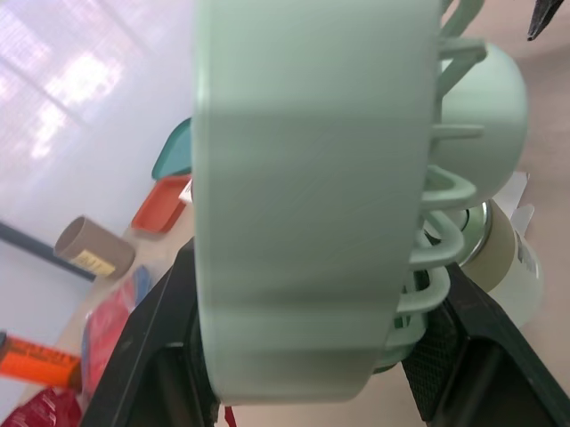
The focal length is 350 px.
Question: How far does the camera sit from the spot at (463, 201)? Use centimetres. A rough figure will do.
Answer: 6 centimetres

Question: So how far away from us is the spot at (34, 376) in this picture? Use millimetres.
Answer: 441 millimetres

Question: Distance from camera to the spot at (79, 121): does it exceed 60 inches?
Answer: no

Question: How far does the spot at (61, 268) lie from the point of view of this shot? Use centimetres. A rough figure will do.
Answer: 70 centimetres

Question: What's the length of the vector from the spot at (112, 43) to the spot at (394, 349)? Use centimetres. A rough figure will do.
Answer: 92 centimetres

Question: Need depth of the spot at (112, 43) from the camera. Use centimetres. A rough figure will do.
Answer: 78 centimetres

